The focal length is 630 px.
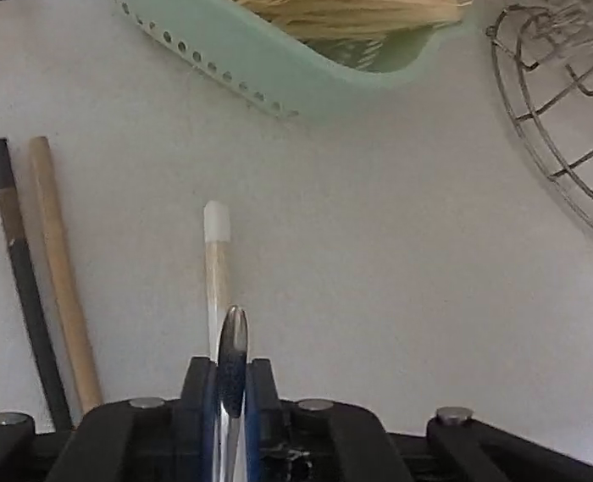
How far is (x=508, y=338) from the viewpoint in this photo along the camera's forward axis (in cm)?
25.9

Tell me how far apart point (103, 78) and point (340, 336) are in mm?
132

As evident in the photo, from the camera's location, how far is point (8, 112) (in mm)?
210

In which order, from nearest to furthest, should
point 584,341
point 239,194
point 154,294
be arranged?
point 154,294 < point 239,194 < point 584,341

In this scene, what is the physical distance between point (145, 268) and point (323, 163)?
0.284 feet

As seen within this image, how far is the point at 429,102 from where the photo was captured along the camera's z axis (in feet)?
0.966

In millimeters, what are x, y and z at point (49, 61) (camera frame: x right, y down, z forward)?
(-94, -69, 225)

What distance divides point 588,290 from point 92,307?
230 millimetres

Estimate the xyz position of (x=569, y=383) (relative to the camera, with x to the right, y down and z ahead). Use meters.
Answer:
(0.124, 0.064, 0.264)

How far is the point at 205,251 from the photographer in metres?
0.220

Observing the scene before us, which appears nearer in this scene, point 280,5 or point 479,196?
point 280,5

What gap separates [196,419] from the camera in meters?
0.101

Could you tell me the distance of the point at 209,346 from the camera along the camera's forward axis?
0.674 ft

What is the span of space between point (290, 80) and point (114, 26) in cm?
8.5

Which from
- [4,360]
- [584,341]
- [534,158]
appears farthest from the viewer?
[534,158]

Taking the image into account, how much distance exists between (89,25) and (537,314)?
22.9cm

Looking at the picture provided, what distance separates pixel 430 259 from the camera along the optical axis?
0.846 ft

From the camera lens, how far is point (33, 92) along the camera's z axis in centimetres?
21.7

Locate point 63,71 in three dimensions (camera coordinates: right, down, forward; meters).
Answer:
(-0.088, -0.065, 0.225)

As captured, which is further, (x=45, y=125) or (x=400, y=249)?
(x=400, y=249)

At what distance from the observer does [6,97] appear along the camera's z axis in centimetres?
21.2

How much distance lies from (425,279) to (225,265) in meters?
0.084
